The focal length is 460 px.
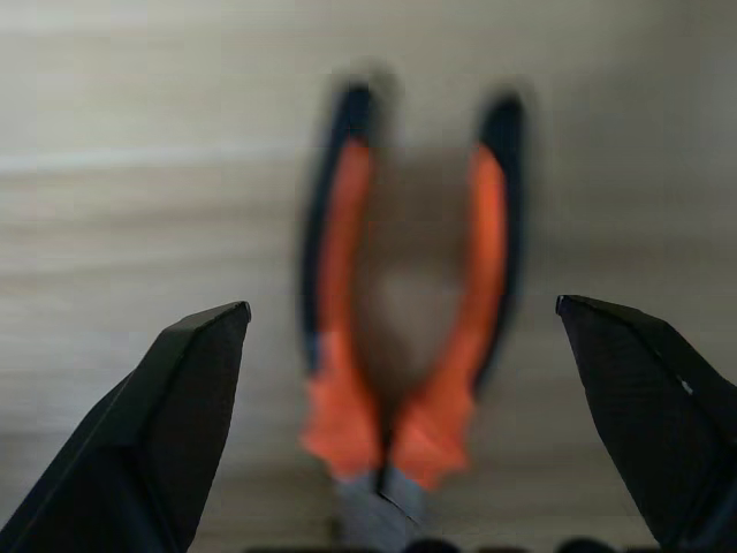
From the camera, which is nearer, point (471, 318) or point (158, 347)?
point (158, 347)

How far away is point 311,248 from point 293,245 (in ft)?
0.04

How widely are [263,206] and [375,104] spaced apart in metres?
0.04

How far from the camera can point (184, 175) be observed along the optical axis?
0.14 metres

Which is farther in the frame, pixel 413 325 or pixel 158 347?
pixel 413 325

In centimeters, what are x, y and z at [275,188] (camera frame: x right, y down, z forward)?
(-2.6, -2.6, 13.5)

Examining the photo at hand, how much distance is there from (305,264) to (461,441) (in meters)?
0.07

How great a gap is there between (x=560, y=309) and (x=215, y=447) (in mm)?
79

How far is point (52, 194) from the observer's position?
137 mm

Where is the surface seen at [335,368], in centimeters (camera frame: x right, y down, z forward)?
(-0.7, 2.5, 12.6)

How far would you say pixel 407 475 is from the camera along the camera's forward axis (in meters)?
0.13

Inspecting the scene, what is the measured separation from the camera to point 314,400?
127 mm

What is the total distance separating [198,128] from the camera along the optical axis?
135mm

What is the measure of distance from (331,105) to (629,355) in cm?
10.1

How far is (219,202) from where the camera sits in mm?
136

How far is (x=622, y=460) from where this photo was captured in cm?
7.9

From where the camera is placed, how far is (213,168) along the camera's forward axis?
135mm

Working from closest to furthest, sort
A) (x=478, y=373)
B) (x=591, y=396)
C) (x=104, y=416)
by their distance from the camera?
(x=104, y=416)
(x=591, y=396)
(x=478, y=373)

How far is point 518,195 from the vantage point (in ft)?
0.41

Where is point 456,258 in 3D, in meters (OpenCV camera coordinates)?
(0.028, -0.005, 0.135)

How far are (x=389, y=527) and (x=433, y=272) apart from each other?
0.247 feet

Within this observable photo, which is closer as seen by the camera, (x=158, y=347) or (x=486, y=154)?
(x=158, y=347)

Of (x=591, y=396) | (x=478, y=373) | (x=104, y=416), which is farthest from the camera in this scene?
(x=478, y=373)
